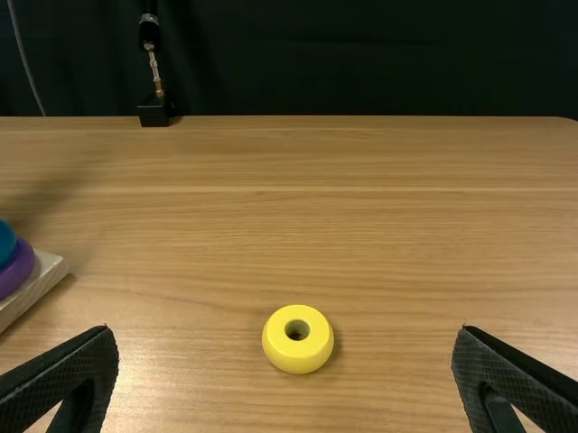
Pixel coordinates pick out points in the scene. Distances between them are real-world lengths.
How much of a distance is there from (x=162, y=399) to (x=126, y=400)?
0.89 inches

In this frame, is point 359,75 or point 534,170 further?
point 359,75

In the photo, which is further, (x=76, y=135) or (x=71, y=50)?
(x=71, y=50)

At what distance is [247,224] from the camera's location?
36.6 centimetres

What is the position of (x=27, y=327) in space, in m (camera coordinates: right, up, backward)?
(-0.198, -0.085, -0.268)

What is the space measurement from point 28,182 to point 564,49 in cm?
86.0

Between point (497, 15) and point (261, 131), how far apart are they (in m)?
0.444

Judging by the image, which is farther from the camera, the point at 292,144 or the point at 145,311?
the point at 292,144

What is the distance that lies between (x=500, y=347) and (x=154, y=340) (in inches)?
9.40

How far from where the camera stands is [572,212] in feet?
1.232

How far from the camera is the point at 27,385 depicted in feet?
0.210

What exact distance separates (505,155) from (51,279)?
552 mm

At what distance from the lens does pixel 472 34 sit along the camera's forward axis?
23.62 inches

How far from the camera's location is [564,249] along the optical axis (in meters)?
0.330

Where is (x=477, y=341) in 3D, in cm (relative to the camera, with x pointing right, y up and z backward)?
(4.6, -2.9, -8.3)

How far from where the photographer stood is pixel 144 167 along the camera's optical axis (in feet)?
1.521

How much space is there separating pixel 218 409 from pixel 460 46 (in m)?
0.678

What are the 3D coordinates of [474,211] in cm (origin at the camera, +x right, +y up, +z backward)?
(20.8, 0.7, -37.9)

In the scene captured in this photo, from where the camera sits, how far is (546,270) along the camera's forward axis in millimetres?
309

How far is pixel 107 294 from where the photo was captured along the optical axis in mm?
293

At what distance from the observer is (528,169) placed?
1.474 ft

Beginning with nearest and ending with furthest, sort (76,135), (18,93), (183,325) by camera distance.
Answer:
(183,325)
(76,135)
(18,93)

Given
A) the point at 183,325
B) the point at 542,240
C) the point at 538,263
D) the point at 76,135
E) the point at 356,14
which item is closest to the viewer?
the point at 183,325
